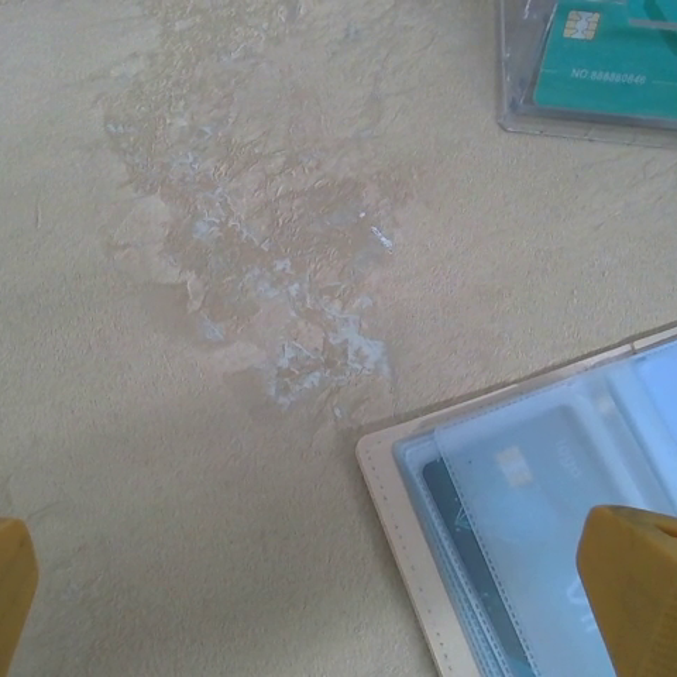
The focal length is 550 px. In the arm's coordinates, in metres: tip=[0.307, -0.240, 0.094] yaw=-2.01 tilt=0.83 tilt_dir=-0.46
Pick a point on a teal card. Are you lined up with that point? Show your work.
Teal card: at (655, 64)
Where the gripper would land, going straight down: (292, 542)
Gap right in the picture ≈ 0.129 m
Gap up in the picture ≈ 0.162 m
Picture right, in the arm's axes = (cos(yaw), sin(yaw)) = (cos(-2.01), sin(-2.01)) = (-0.425, -0.905)
Picture up, in the arm's axes = (-sin(yaw), cos(yaw)) = (0.905, -0.425)
Move = gap right × picture right + gap up × picture up = 0.129 × (-0.425, -0.905) + 0.162 × (0.905, -0.425) = (0.092, -0.186) m
New position = tip + move = (0.307, -0.240) + (0.092, -0.186) = (0.399, -0.426) m
Distance to move = √(0.092² + (-0.186)²) = 0.208 m
Lined up (within 0.02 m)? 0.208 ≥ 0.02, so no
